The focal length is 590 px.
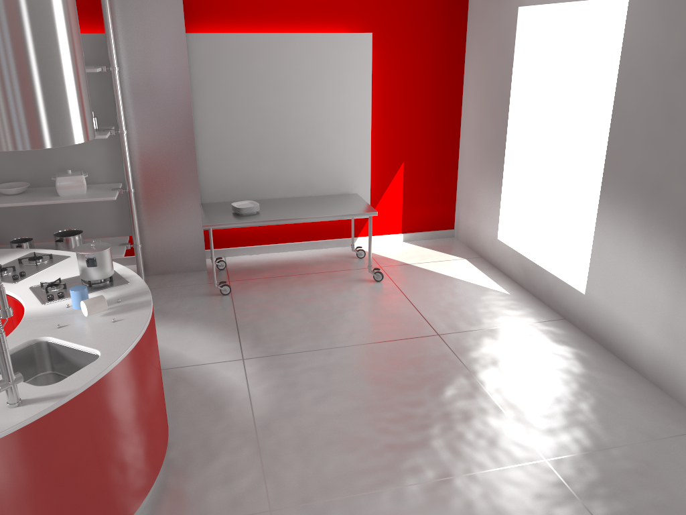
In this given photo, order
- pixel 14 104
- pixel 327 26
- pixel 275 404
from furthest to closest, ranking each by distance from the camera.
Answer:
pixel 327 26 > pixel 275 404 > pixel 14 104

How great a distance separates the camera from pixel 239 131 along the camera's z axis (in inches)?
220

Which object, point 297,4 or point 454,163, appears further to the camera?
point 454,163

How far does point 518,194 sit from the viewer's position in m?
5.73

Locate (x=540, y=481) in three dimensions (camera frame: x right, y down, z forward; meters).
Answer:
(1.02, 1.16, 3.08)

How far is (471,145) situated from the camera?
622 centimetres

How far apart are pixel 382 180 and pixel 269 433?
359 centimetres

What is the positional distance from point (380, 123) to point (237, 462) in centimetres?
400

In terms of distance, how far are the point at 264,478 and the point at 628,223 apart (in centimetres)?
287

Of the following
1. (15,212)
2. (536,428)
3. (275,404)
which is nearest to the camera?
(536,428)

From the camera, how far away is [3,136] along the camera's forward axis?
9.38ft

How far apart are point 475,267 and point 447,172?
1220mm

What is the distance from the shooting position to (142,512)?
2.89m

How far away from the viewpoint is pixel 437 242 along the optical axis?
6.67 m

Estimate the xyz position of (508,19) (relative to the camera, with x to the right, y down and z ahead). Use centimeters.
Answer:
(147, -212, 528)

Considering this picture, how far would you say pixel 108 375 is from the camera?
2470mm

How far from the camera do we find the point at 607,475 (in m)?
3.12

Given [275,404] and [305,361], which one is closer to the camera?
[275,404]

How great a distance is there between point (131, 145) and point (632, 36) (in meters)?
4.07

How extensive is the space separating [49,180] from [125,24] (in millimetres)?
1530

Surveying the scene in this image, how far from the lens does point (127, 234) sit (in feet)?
18.5

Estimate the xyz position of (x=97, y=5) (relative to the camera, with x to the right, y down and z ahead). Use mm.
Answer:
(-2155, -2214, 5215)
